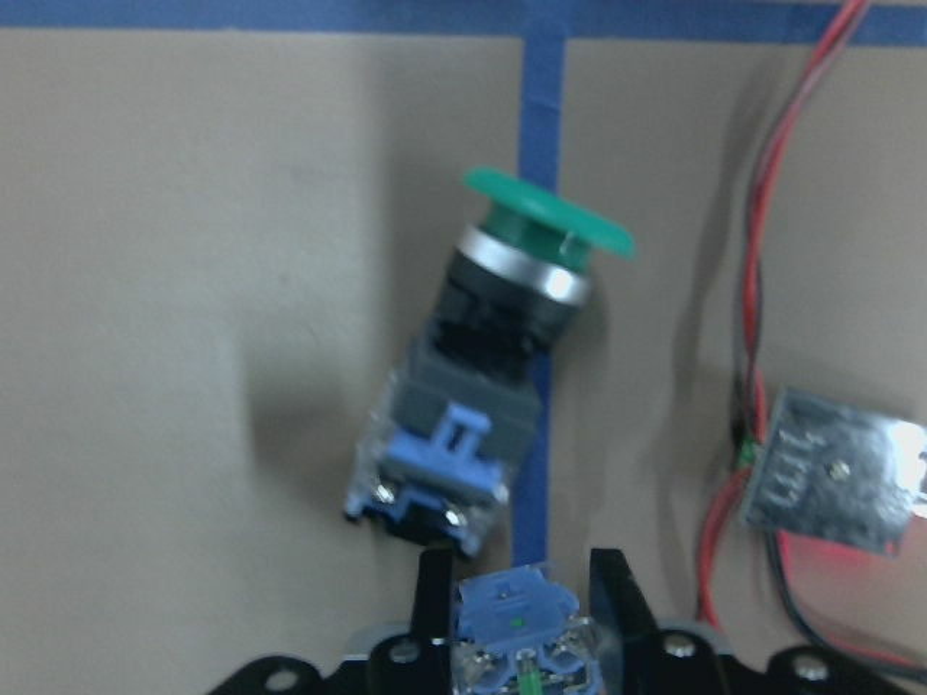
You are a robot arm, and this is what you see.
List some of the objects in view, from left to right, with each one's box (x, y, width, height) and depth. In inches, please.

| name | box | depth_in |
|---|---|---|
| blue tape | [511, 0, 63, 566] | 6.2 |
| red and black wire | [698, 0, 229, 683] | 6.5 |

